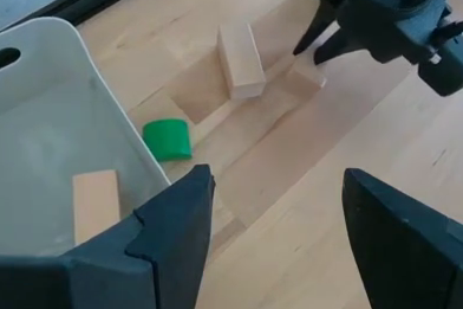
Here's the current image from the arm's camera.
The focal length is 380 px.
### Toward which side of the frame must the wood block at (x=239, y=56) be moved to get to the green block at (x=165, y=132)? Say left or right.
left

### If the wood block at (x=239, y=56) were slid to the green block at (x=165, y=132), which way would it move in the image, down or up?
down

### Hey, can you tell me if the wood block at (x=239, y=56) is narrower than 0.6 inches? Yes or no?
No

